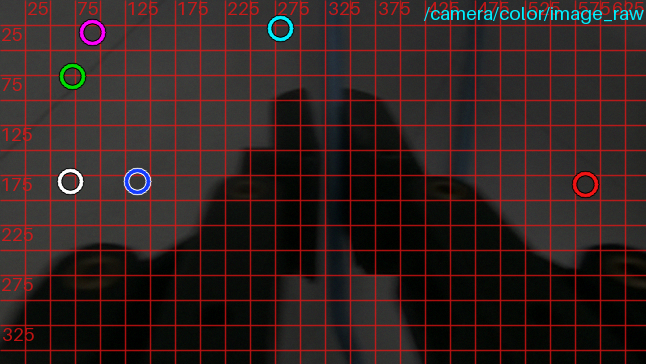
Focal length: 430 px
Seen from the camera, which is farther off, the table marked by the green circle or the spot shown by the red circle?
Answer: the spot shown by the red circle
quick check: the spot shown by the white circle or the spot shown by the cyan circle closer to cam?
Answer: the spot shown by the white circle
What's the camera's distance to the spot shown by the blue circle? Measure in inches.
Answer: 4.4 inches
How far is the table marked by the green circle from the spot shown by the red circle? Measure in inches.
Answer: 7.1 inches
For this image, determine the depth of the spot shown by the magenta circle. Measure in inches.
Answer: 4.7 inches
